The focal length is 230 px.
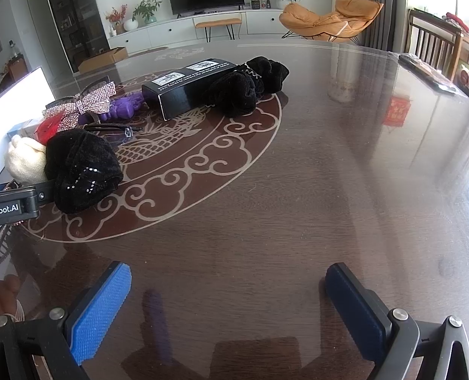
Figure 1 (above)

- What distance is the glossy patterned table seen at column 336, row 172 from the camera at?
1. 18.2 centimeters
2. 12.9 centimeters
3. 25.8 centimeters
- 1
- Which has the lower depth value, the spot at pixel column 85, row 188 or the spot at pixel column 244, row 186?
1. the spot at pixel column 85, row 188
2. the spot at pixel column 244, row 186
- 1
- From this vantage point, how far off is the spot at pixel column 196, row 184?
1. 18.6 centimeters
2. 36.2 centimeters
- 1
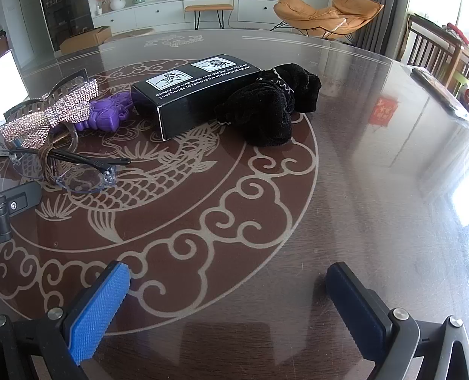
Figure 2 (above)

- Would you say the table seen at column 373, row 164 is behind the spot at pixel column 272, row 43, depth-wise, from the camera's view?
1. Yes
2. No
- 2
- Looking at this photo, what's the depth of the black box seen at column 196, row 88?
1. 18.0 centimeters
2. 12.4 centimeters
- 1
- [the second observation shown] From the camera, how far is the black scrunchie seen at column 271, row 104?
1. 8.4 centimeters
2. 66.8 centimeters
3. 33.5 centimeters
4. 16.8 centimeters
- 4
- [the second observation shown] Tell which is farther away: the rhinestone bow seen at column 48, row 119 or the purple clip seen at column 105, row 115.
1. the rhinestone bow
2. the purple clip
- 2
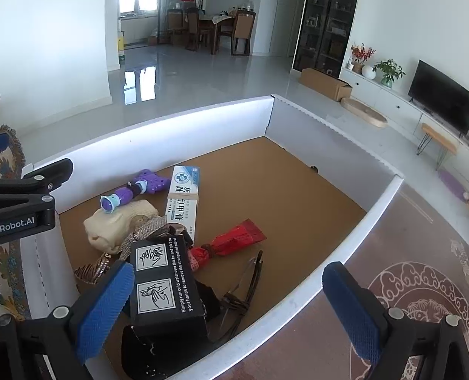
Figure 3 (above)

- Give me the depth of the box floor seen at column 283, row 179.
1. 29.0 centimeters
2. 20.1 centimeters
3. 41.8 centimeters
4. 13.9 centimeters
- 3
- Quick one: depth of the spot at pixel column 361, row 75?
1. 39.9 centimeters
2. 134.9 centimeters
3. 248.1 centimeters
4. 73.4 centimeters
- 3
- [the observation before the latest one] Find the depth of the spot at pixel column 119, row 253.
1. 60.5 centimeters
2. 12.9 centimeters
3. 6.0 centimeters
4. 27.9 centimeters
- 2
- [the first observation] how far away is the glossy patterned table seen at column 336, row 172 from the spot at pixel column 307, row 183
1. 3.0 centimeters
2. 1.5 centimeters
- 1
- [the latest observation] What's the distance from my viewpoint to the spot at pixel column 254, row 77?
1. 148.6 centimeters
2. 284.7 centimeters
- 2
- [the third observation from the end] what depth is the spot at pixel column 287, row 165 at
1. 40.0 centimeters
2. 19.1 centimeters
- 2
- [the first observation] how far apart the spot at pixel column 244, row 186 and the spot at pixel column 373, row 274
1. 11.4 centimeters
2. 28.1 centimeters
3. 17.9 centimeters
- 1
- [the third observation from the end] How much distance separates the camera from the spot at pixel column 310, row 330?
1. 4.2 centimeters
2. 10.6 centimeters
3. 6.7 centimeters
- 2
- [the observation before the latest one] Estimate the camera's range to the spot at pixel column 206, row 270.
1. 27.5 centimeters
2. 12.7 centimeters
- 2
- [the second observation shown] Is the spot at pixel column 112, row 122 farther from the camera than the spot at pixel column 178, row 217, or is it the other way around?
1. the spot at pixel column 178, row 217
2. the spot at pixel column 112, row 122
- 2
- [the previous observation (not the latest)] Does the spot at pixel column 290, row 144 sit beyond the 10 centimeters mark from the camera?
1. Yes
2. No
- 1
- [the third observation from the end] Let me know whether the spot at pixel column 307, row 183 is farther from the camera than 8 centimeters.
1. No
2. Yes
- 2
